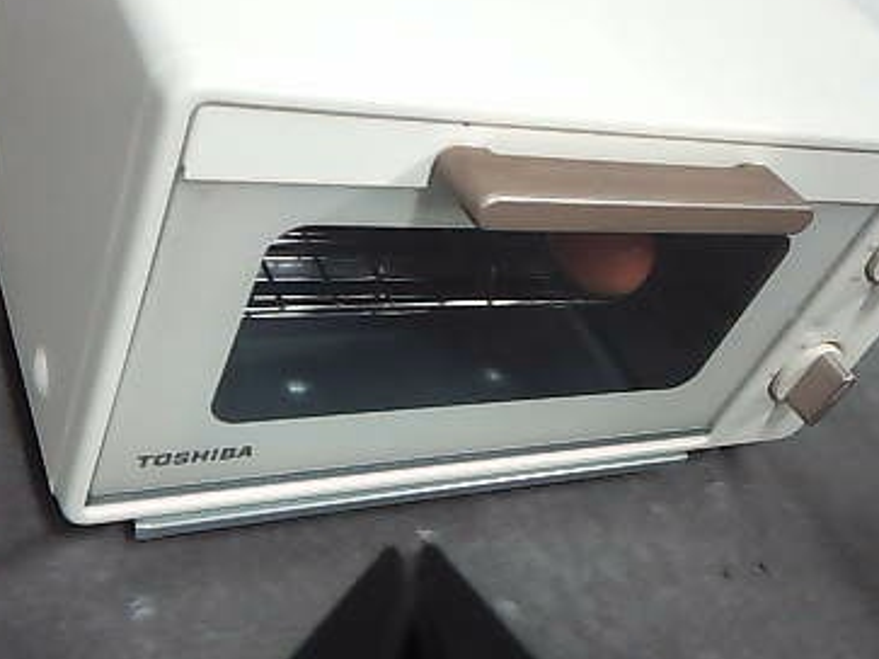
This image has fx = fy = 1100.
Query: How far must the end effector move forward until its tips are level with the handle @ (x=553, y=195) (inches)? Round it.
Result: The handle @ (x=553, y=195) is 8in ahead.
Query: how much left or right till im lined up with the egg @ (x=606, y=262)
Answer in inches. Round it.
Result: Looks like 3in to the right.
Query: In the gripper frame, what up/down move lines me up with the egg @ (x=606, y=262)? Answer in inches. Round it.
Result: It's 2in down.
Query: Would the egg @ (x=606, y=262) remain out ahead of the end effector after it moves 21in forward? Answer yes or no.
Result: No.
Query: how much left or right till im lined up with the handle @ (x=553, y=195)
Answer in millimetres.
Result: My estimate is 38mm to the right.
